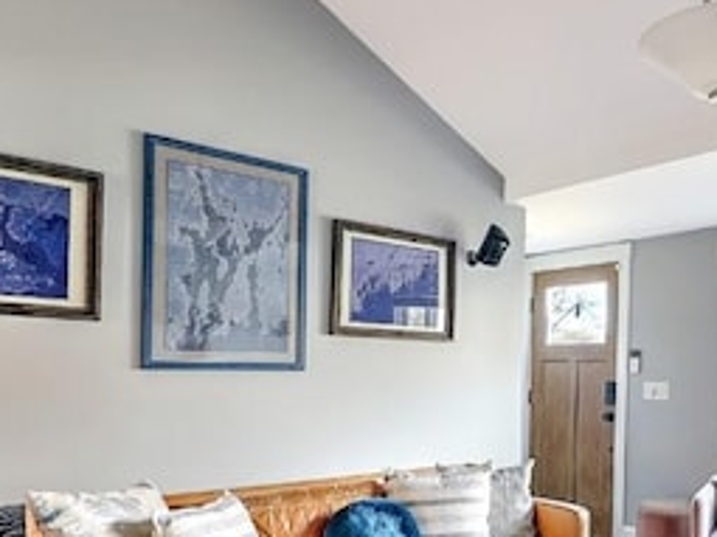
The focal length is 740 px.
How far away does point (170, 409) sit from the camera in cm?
313

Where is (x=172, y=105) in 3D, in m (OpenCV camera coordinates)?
(-0.66, -0.60, 3.27)

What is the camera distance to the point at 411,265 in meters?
3.83

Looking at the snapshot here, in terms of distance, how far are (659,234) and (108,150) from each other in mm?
3258

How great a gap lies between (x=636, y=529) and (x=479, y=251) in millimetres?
2103

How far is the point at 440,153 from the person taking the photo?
3.98 metres

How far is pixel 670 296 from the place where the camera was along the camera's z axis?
458cm

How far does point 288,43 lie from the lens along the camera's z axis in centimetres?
356

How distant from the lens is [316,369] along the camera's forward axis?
3508 millimetres

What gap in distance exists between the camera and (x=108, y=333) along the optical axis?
304cm

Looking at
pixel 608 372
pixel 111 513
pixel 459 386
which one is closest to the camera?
pixel 111 513

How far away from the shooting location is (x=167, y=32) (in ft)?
10.8

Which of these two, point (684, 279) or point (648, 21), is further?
point (684, 279)

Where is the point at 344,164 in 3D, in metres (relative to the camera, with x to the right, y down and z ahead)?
(-0.02, -0.46, 3.67)

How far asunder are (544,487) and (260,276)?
3.22 m

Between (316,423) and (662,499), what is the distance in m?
2.42

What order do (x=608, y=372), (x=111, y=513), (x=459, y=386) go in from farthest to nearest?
1. (x=608, y=372)
2. (x=459, y=386)
3. (x=111, y=513)

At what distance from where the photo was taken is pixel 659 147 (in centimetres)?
326

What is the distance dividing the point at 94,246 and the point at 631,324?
10.9 ft

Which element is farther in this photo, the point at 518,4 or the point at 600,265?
the point at 600,265

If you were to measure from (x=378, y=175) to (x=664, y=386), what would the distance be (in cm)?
236

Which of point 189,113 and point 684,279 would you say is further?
point 684,279

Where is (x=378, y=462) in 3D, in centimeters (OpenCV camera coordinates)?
(11, 96, 364)
